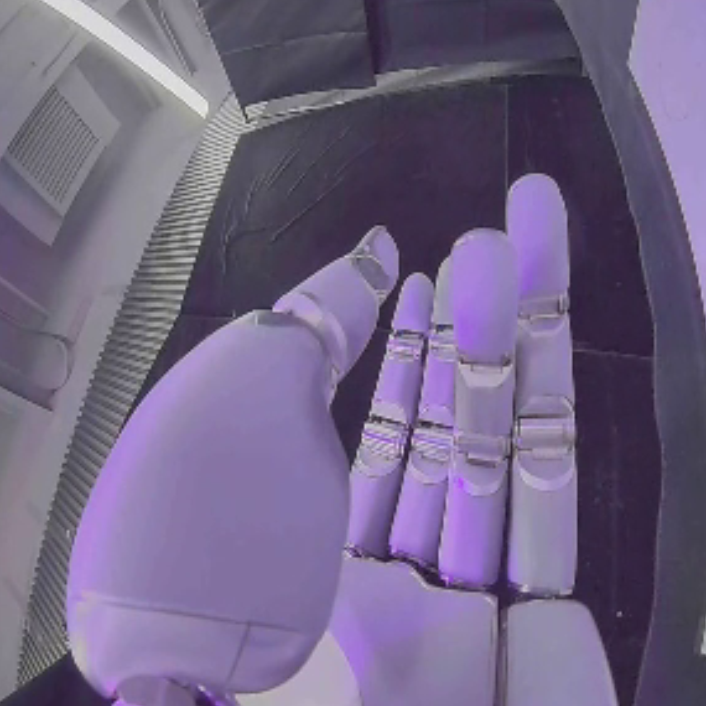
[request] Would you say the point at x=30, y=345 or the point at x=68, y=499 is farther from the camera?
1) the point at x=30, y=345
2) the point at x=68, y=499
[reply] 1
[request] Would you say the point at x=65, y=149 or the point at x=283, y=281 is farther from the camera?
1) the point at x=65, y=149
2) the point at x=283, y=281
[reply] 1
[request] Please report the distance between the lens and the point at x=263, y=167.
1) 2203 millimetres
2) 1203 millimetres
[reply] 2
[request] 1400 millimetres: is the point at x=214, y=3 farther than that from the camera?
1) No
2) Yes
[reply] 1
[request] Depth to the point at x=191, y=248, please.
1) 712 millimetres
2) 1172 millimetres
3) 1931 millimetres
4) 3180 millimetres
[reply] 2
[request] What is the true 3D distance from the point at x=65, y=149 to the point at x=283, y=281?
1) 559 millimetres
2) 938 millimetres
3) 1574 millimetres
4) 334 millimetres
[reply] 3
